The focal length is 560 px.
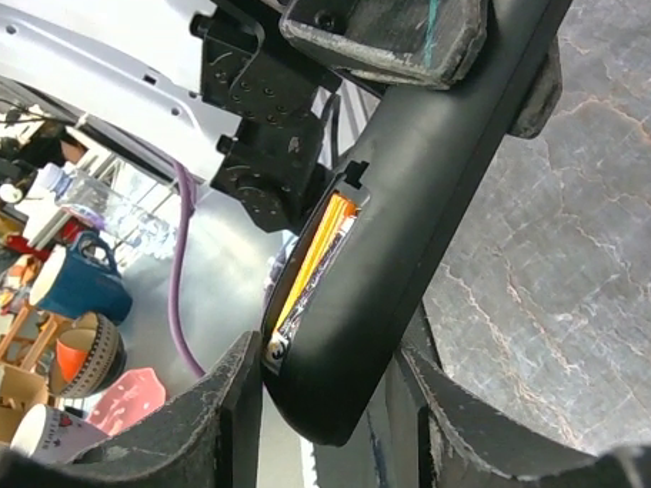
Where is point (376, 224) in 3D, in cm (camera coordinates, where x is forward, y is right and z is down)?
(12.2, 1.1, -0.4)

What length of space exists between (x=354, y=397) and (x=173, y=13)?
24.5 cm

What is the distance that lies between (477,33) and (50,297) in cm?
70.7

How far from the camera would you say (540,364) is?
321 millimetres

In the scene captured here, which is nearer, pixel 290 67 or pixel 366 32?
pixel 366 32

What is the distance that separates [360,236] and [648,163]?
11.38 inches

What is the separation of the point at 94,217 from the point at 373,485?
53.9cm

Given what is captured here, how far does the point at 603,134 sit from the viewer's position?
0.371 meters

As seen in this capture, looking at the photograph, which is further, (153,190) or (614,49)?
(153,190)

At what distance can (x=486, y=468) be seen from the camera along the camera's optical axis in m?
0.061

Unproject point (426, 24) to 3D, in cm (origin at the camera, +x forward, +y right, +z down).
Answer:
(12.2, 2.2, -4.7)

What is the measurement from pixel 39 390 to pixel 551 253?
8.848ft

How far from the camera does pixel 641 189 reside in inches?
13.10

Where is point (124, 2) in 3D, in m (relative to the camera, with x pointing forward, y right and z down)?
(0.299, -0.105, -0.126)

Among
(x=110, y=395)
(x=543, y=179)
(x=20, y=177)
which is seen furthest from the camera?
(x=20, y=177)

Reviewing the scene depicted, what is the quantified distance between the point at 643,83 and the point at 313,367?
351 mm

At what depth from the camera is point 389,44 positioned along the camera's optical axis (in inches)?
5.38

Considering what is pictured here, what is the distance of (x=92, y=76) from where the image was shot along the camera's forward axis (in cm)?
33.7

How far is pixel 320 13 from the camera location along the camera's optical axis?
0.169 meters

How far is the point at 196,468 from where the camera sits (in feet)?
0.226

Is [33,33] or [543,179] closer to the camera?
[33,33]

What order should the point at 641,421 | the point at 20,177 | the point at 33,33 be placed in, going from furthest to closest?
the point at 20,177 → the point at 33,33 → the point at 641,421

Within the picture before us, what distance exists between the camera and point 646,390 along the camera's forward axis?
0.899 feet
